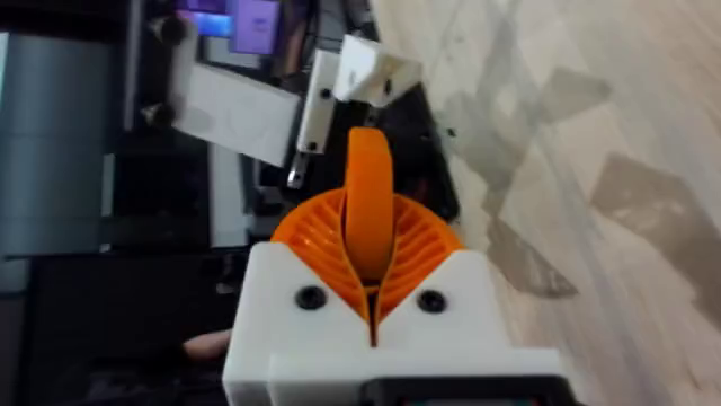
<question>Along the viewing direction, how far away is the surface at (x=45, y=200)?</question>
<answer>Depth: 2.403 meters.</answer>
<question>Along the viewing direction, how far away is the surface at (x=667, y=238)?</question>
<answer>Depth: 0.251 meters.</answer>
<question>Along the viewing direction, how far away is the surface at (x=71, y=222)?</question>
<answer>Depth: 2.441 meters.</answer>
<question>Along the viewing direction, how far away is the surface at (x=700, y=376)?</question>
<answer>Depth: 0.235 meters.</answer>
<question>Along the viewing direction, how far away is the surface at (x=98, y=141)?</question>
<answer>Depth: 2.522 meters.</answer>
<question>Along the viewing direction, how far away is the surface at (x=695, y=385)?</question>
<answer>Depth: 0.238 meters.</answer>
